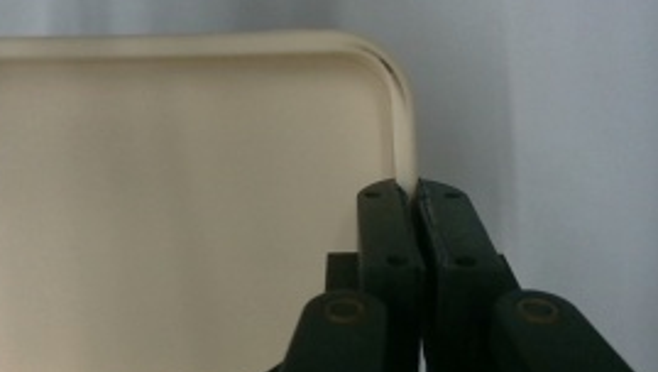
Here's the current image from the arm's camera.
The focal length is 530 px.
Which object, the point at column 81, row 108 or the point at column 497, row 324, has more distance to the camera?
Answer: the point at column 81, row 108
depth of the point at column 265, row 145
Answer: ~13.1 centimetres
Compute the depth of the point at column 223, row 179 in camera coordinates.
Answer: ~13.4 centimetres
